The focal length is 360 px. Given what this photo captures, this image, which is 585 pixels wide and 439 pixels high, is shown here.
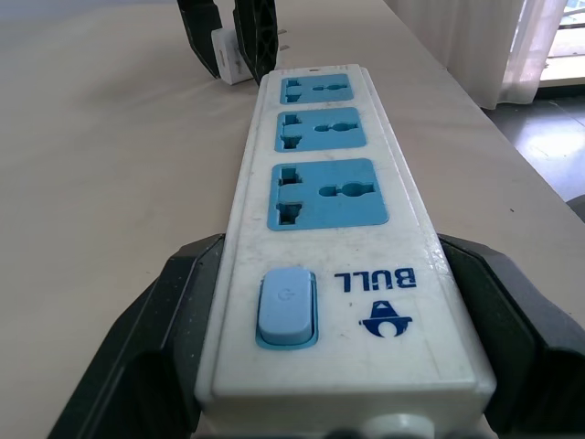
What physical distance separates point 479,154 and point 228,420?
0.552 ft

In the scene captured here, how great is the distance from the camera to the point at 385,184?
0.108m

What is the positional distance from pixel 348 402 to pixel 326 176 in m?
0.066

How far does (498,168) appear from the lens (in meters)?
0.168

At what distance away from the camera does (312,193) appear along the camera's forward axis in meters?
0.105

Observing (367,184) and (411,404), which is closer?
(411,404)

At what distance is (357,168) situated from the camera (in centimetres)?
11.3

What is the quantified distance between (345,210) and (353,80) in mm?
103

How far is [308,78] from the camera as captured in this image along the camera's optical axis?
0.184 m

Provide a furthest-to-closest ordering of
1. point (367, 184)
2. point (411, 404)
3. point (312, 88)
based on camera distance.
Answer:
point (312, 88) → point (367, 184) → point (411, 404)

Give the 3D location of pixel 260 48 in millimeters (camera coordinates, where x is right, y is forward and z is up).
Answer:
(-20, 222, 107)

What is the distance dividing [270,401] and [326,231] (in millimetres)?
43

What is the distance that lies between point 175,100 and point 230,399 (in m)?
0.232

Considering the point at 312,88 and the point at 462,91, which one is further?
the point at 462,91

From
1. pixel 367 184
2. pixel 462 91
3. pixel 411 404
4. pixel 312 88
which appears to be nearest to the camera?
pixel 411 404

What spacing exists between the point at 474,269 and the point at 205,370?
5.7cm

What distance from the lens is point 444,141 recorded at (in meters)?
0.189

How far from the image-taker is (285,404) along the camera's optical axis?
2.53 inches

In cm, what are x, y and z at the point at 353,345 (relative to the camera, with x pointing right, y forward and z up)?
(1.1, 6.8, -2.4)

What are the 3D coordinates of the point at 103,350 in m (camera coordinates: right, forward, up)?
(-0.032, 0.060, -0.022)

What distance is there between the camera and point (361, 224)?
9.3cm

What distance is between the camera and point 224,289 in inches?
3.17
